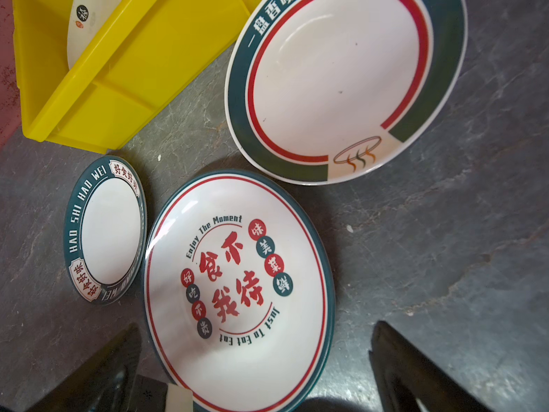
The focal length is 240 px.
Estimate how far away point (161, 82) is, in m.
0.26
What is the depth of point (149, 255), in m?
0.25
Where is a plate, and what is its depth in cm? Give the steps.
Position in the image: (342, 73)
Endpoints: (225, 92), (449, 92)
Size in pixels = 449 - 225 = 224 px
Real size: about 17.1 cm
Depth = focal length * real size / size in pixels = 240 * 17.1 / 224 = 18.3 cm
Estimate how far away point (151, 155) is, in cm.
29.8
